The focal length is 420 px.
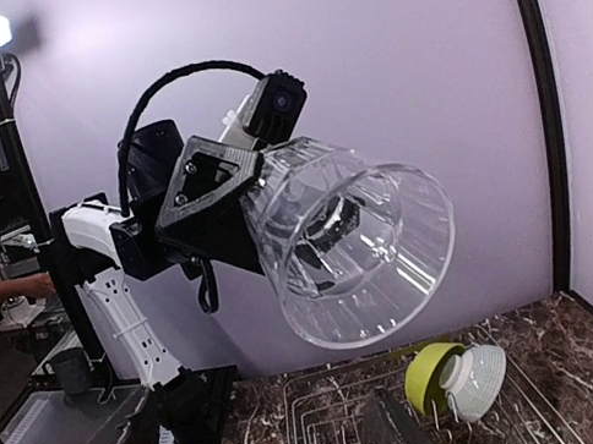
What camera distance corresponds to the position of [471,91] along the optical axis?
0.683 m

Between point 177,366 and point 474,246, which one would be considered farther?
point 474,246

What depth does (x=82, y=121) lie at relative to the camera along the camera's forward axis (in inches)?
26.60

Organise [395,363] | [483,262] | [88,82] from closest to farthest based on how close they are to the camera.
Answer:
1. [88,82]
2. [395,363]
3. [483,262]

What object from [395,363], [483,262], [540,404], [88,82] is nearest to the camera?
[540,404]

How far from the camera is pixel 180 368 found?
1.943 feet

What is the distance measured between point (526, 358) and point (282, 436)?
1.387 ft

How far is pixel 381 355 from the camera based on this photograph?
0.755 meters

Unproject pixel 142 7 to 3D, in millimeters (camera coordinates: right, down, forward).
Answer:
(-257, -364, 614)

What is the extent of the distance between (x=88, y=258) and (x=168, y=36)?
1.270 feet

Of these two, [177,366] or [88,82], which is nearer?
[177,366]

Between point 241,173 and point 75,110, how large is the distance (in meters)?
0.612

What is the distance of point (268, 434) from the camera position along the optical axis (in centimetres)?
62.6

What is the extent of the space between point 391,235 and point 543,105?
26.99 inches

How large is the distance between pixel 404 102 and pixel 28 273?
0.894 m

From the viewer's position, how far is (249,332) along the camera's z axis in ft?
2.666

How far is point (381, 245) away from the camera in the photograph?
196mm

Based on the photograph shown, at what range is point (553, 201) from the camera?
742mm

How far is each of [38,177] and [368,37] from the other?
668mm

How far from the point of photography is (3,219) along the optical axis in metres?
0.811

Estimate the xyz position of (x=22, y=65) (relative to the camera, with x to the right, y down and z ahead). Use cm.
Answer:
(-51.5, -29.3, 63.5)

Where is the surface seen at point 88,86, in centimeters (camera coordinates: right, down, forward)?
(-36.8, -24.0, 65.5)

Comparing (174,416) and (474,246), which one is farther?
(474,246)
